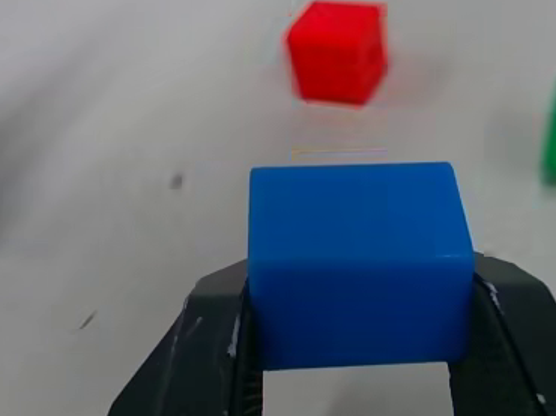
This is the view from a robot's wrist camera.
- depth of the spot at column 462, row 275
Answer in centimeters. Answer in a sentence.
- The spot at column 462, row 275 sits 7.7 cm from the camera.
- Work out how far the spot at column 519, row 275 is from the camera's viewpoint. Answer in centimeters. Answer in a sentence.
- In this image, the depth of the spot at column 519, row 275 is roughly 7.7 cm.
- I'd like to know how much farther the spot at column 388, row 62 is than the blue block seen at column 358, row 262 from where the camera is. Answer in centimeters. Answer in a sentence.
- Along the optical axis, the spot at column 388, row 62 lies beyond the blue block seen at column 358, row 262 by 18.2 cm.
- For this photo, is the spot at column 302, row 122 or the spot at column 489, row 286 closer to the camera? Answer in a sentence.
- For the spot at column 302, row 122 versus the spot at column 489, row 286, closer to the camera is the spot at column 489, row 286.
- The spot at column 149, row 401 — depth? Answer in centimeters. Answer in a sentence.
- The photo places the spot at column 149, row 401 at a depth of 6.4 cm.
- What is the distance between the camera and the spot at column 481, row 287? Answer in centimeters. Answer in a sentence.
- The depth of the spot at column 481, row 287 is 7.6 cm.
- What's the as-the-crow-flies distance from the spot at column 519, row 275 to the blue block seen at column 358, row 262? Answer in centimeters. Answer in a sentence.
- Measured in 3D, the distance from the spot at column 519, row 275 to the blue block seen at column 358, row 262 is 2.2 cm.
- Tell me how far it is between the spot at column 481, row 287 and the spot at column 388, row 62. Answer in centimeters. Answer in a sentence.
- The spot at column 388, row 62 lies at a distance from the spot at column 481, row 287 of about 19.7 cm.
